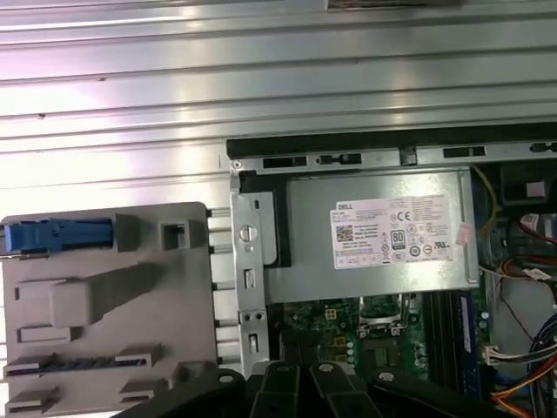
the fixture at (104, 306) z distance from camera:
0.250 meters.
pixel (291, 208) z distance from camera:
0.219 meters.
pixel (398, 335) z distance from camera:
0.357 meters.
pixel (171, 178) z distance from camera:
0.378 meters.
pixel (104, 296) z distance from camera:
0.250 meters.
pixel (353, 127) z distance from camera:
0.386 meters.
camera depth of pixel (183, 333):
0.364 meters.
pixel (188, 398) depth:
0.094 meters.
